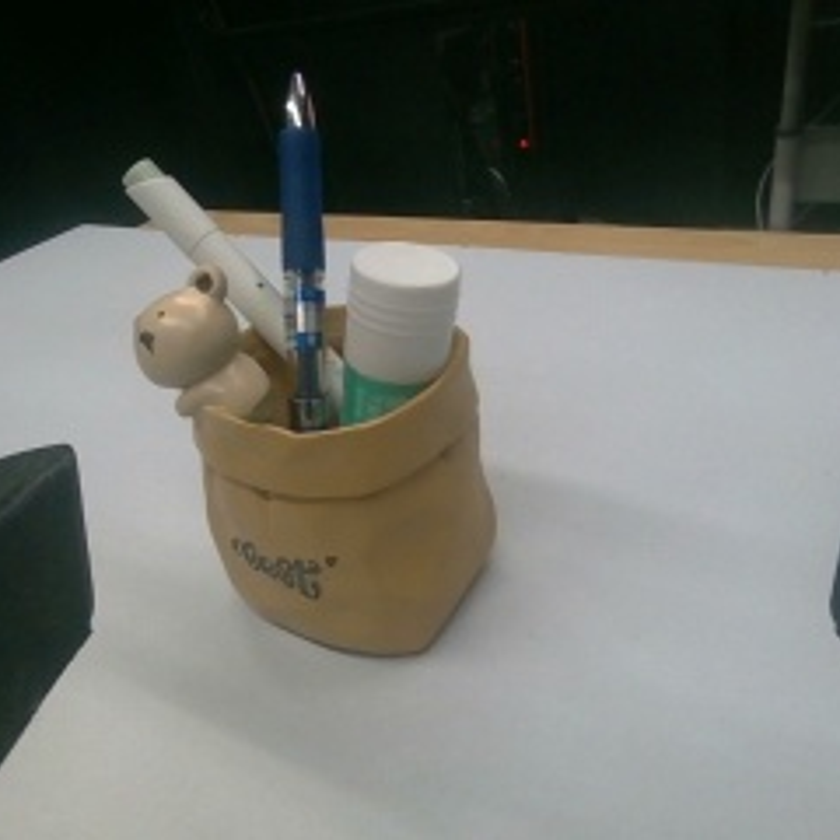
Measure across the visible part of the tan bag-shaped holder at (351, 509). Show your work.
Real span ≈ 8.0 cm
Opposite edges: (221, 559), (484, 476)
Span in the image = √((484 - 221)² + (559 - 476)²) = 276 px
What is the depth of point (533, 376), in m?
0.33
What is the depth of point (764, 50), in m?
1.47
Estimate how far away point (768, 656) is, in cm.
19.1
